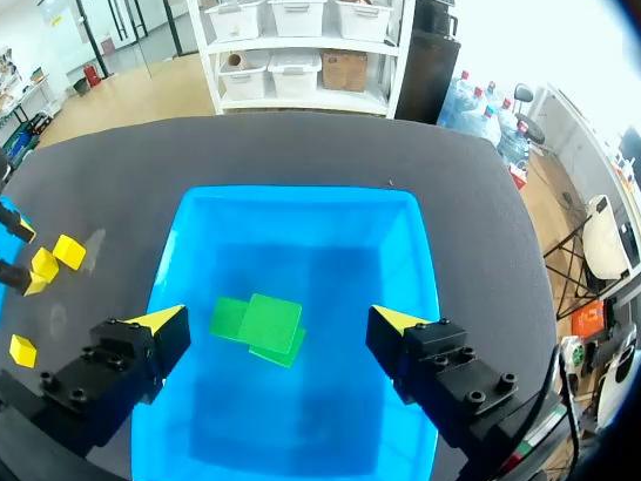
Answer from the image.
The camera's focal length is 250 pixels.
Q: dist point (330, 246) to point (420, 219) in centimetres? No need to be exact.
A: 9
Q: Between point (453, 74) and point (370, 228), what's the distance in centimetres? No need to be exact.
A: 154
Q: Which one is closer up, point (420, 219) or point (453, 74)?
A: point (420, 219)
